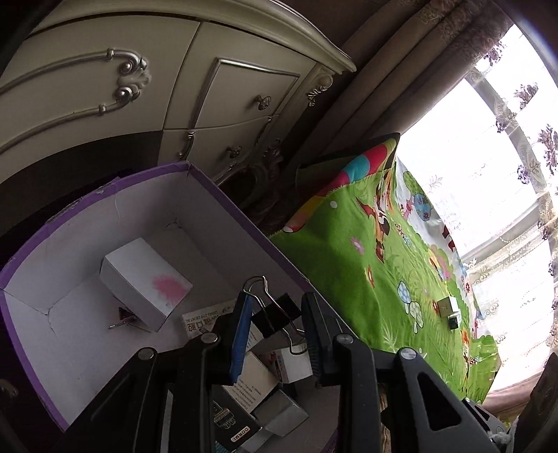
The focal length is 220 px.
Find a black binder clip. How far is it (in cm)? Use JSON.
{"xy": [276, 315], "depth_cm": 11.4}
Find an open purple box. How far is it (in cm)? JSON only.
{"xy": [140, 174], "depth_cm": 16.7}
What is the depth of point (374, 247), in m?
0.315
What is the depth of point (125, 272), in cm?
16.8
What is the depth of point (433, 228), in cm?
58.9
